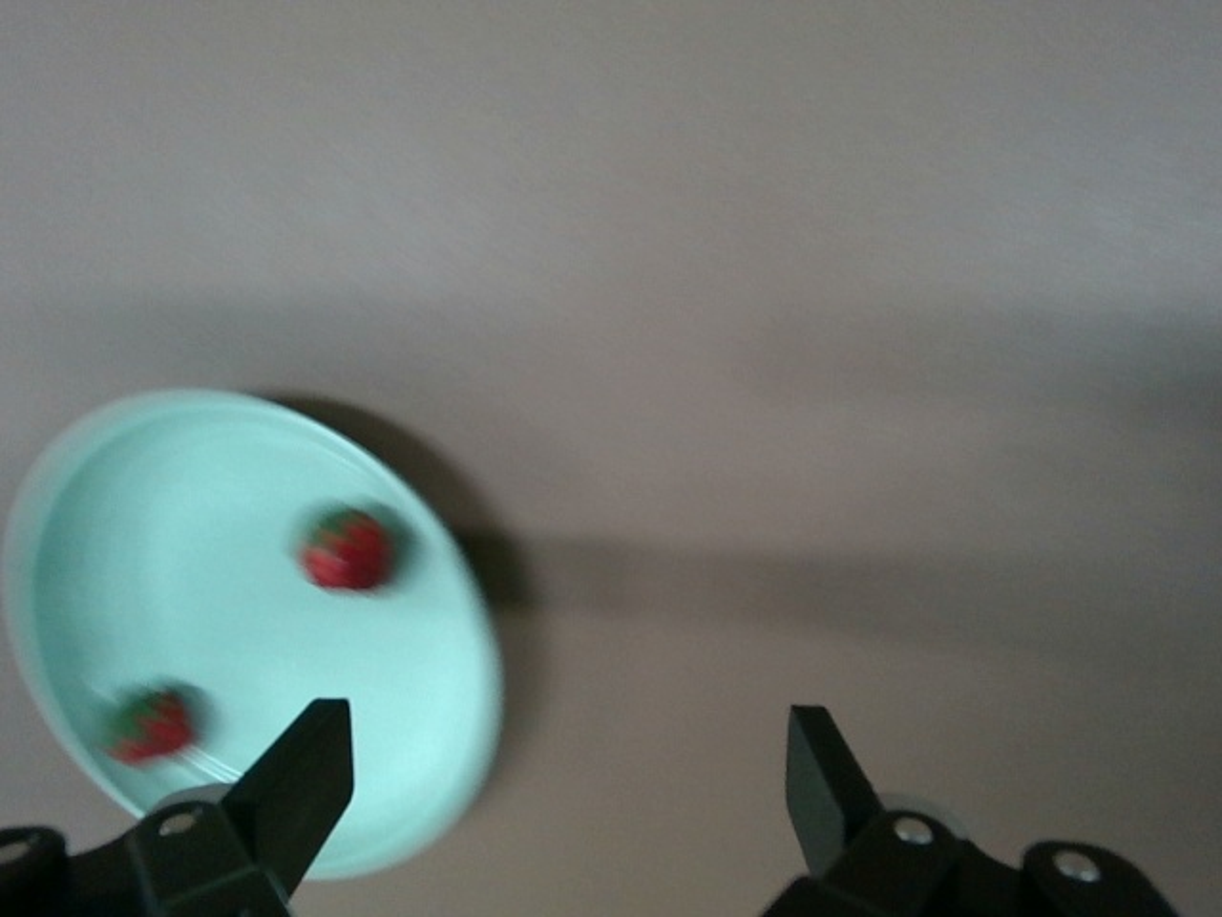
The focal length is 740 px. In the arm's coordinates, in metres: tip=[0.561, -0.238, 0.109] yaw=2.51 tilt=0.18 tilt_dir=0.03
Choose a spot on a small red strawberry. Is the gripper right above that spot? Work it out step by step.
Small red strawberry: at (350, 545)
Where the gripper would land: (633, 573)
Gap right in the image ≈ -0.098 m
Gap up in the image ≈ 0.017 m
Image right, in the arm's axes = (cos(yaw), sin(yaw)) = (cos(2.51), sin(2.51)) = (-0.807, 0.590)
Image up, in the arm's axes = (-sin(yaw), cos(yaw)) = (-0.590, -0.807)
Move = gap right × image right + gap up × image up = -0.098 × (-0.807, 0.590) + 0.017 × (-0.590, -0.807) = (0.069, -0.072) m
Target = tip + move = (0.561, -0.238) + (0.069, -0.072) = (0.630, -0.310) m
Length of the move = √(0.069² + (-0.072)²) = 0.100 m
Lined up (within 0.02 m)? 0.100 ≥ 0.02, so no
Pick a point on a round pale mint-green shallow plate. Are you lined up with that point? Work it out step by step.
Round pale mint-green shallow plate: at (159, 520)
Where the gripper would land: (633, 573)
Gap right in the image ≈ -0.193 m
Gap up in the image ≈ 0.017 m
Image right, in the arm's axes = (cos(yaw), sin(yaw)) = (cos(2.51), sin(2.51)) = (-0.807, 0.590)
Image up, in the arm's axes = (-sin(yaw), cos(yaw)) = (-0.590, -0.807)
Move = gap right × image right + gap up × image up = -0.193 × (-0.807, 0.590) + 0.017 × (-0.590, -0.807) = (0.146, -0.128) m
Target = tip + move = (0.561, -0.238) + (0.146, -0.128) = (0.707, -0.366) m
Length of the move = √(0.146² + (-0.128)²) = 0.194 m
Lined up (within 0.02 m)? 0.194 ≥ 0.02, so no
